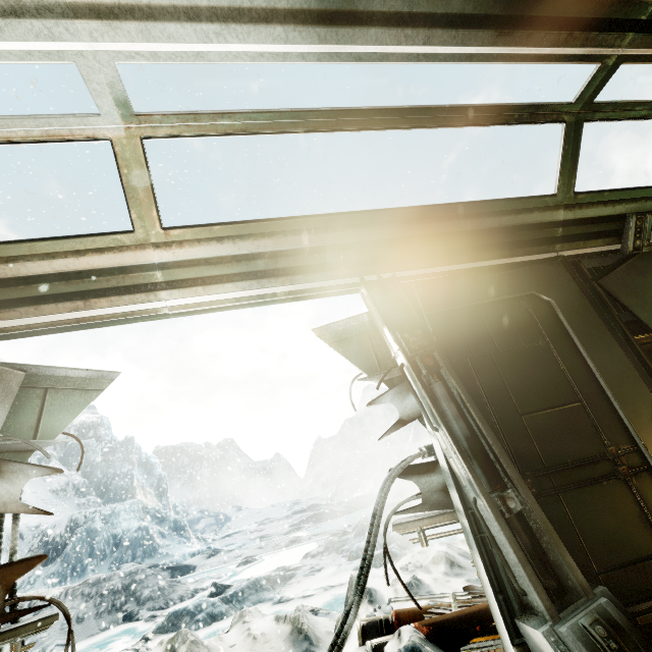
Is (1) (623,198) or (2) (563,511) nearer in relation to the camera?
(2) (563,511)

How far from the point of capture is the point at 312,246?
2.65m

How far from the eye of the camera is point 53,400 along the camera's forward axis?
291 centimetres

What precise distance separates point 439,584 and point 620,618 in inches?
121

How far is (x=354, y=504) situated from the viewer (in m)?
35.2

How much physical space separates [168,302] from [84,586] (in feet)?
53.9

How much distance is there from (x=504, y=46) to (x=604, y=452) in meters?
2.92

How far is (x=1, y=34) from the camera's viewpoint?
1667mm

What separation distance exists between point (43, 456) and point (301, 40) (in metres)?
49.4

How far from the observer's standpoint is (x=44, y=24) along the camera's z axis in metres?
1.67

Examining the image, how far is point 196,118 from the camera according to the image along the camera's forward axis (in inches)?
87.0

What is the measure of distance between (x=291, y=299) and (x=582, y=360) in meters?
2.43

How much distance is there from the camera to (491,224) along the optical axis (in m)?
2.94

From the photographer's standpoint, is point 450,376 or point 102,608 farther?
point 102,608

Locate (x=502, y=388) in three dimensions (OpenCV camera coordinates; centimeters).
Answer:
(137, 49, 253)

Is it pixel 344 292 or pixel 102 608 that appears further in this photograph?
pixel 102 608

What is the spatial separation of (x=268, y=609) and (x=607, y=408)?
9984 millimetres

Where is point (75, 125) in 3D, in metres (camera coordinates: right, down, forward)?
(-1.61, -1.29, 2.09)

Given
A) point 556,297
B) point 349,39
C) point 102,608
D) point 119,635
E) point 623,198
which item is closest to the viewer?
point 349,39

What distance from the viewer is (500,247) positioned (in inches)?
119

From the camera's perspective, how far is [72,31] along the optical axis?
5.62 feet

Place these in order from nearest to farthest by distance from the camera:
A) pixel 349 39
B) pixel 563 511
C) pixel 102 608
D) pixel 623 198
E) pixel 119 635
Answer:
pixel 349 39 < pixel 563 511 < pixel 623 198 < pixel 119 635 < pixel 102 608

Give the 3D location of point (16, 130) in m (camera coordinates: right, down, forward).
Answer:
(-1.94, -1.22, 2.05)
